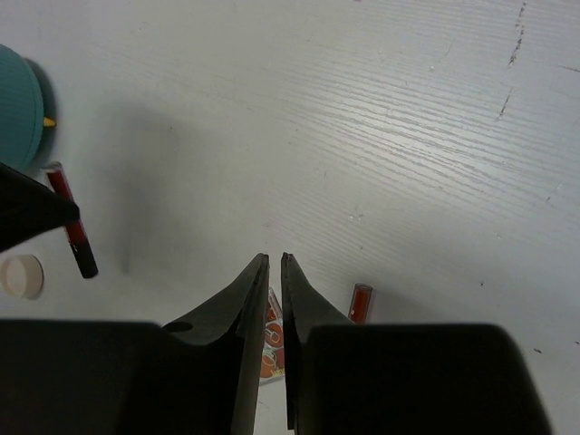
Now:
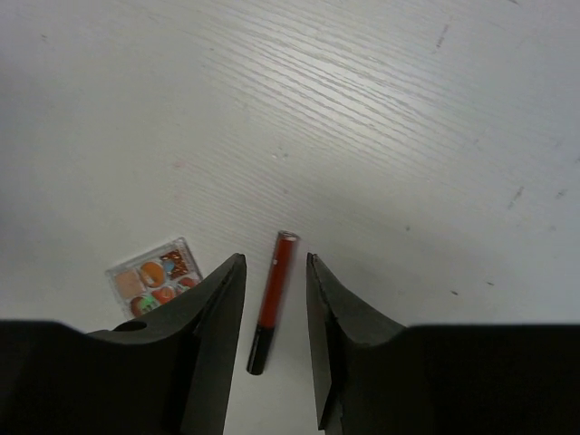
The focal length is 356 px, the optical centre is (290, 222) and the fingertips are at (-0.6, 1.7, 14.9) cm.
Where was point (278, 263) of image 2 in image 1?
[355, 313]
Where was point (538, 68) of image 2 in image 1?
out of view
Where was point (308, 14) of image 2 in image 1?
[378, 97]
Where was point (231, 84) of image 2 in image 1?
[313, 157]
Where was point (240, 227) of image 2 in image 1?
[321, 279]
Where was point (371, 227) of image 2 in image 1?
[444, 282]
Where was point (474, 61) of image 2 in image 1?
[539, 125]
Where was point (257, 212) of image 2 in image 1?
[336, 266]
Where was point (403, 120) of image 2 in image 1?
[471, 182]
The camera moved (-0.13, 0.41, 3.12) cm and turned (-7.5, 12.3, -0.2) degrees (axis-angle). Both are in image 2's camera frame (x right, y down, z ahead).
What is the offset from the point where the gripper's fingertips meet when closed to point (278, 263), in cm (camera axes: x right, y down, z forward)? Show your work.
Match in image 1: (355, 313)
Lens distortion: small
With the camera's turn undone = (355, 313) rotated by (7.5, -12.3, 0.2) degrees = (277, 264)
Shift in x = 277 − 278 = -1 px, too small to triangulate
Estimated depth ≈ 23.7 cm
Right of the camera = (x − centre x) × depth ÷ focal length = (278 − 290) × 23.7 ÷ 356 = -0.8 cm
Down from the camera = (y − centre y) × depth ÷ focal length = (263 − 222) × 23.7 ÷ 356 = 2.7 cm
Offset = (right, down, depth) − fingertips = (-0.8, 2.7, 23.7) − (-0.6, 1.7, 14.9) = (-0.2, 1.0, 8.8) cm
Between the fingers? no
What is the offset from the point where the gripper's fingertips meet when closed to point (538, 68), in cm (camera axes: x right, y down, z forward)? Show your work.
Match in image 1: out of view, so can't triangulate
Estimated depth ≈ 19.8 cm
Right of the camera ≈ 14.0 cm
Down from the camera ≈ -8.7 cm
Offset = (right, down, depth) − fingertips = (14.0, -8.7, 19.8) − (-0.6, 1.7, 14.9) = (14.6, -10.4, 4.9) cm
Between the fingers? no
